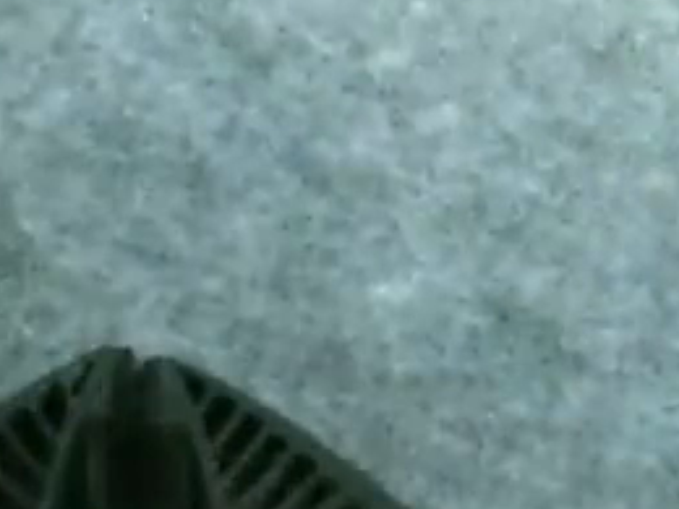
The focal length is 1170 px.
Q: Tell me how far into the scene pixel (421, 270) sits, measured from the camera.
A: ~6.4 inches
Q: how far away is pixel (393, 262) from the camera in this shot
A: ~6.3 inches
Q: What is the distance between the camera and pixel (309, 387)?
A: ~6.1 inches
Q: What distance separates pixel (432, 233) from the camera?
A: ~6.4 inches
